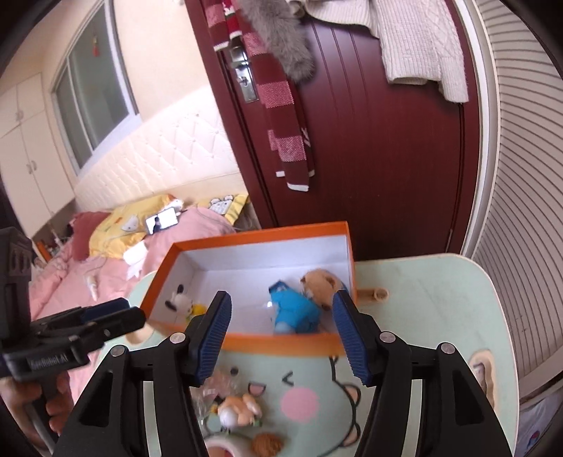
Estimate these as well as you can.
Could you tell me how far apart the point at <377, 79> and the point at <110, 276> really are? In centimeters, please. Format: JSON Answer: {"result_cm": 112}
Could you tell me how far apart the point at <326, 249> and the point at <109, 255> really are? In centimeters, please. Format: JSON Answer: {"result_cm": 99}
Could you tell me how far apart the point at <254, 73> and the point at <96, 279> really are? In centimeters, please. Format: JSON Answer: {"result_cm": 98}
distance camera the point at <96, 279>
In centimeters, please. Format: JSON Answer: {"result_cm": 68}
